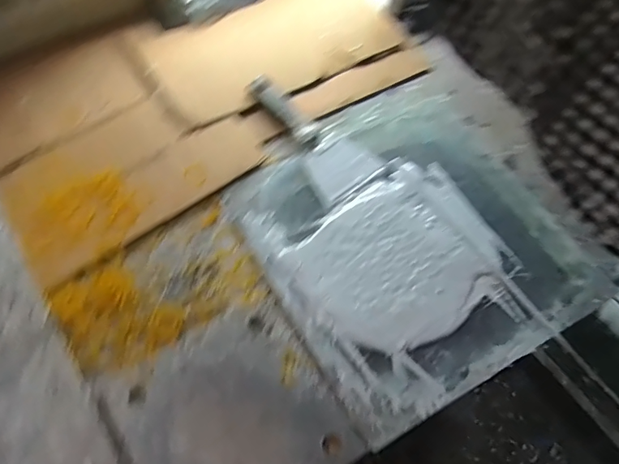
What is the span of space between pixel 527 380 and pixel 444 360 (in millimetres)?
796

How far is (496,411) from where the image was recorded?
1.186 metres

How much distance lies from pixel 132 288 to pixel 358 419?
0.910 feet

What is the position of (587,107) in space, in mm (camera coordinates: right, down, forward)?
(165, -74, 300)

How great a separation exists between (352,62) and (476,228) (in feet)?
0.992

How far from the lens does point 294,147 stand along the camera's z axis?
0.631 m

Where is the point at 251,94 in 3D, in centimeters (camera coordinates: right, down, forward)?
(-7.8, -18.3, 63.6)

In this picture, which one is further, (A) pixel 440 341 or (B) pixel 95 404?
(A) pixel 440 341

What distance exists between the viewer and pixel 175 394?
18.60 inches

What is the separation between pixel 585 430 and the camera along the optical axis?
45.20 inches

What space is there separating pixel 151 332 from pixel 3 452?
0.556ft

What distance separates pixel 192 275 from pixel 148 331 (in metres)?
0.078

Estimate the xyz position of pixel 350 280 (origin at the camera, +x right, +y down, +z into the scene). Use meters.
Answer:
(0.046, 0.055, 0.553)

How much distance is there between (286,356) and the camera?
0.503 metres

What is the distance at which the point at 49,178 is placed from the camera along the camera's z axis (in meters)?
0.554

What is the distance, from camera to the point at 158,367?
487 millimetres

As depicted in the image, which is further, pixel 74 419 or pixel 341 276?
pixel 341 276

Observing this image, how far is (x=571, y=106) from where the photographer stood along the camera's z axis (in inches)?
11.98

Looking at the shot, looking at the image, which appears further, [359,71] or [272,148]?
[359,71]

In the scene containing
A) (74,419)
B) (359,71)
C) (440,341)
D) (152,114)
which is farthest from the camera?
(359,71)

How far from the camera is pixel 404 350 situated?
523 millimetres

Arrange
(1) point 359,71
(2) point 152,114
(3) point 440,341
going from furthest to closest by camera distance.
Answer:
1. (1) point 359,71
2. (2) point 152,114
3. (3) point 440,341
